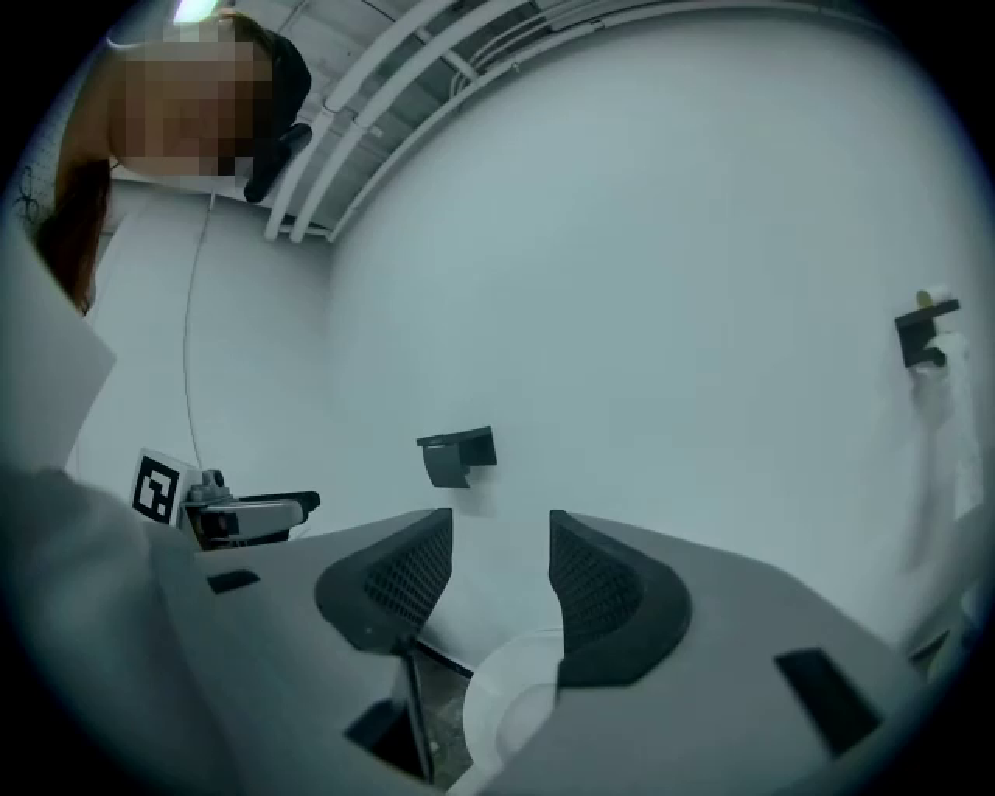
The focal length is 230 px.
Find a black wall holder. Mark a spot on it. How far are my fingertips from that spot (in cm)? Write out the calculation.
Where the fingertips would meet: pixel (483, 506), depth ≈ 10.7 cm
Black wall holder: pixel (457, 453), depth ≈ 50.8 cm
Ahead = object depth - fingertip depth = 50.8 - 10.7 = 40.1 cm
Right of the fingertips ≈ -8.2 cm
Down from the fingertips ≈ 7.3 cm
Distance = √(ahead² + right² + down²) = √(40.1² + (-8.2)² + 7.3²) = 41.6 cm
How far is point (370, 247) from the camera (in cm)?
100.3
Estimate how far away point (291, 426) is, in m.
1.05
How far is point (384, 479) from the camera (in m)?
0.87
